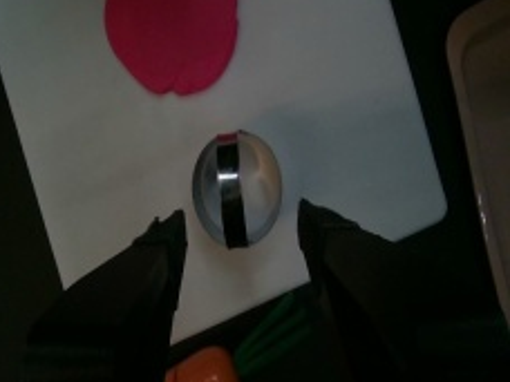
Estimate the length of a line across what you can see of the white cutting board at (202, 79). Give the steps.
Physical size ≈ 26.7 cm
Opposite edges: (21, 132), (394, 23)
Size in pixels = √((394 − 21)² + (132 − 23)²) = 389 px
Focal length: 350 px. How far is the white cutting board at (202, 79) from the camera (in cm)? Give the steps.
Distance = focal length × physical size ÷ size in pixels = 350 × 26.7 ÷ 389 = 24.0 cm
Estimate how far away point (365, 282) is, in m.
0.09
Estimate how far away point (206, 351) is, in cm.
23.5
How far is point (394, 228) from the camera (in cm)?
23.2
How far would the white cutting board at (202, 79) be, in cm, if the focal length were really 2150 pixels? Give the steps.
Distance = focal length × physical size ÷ size in pixels = 2150 × 26.7 ÷ 389 = 147.6 cm
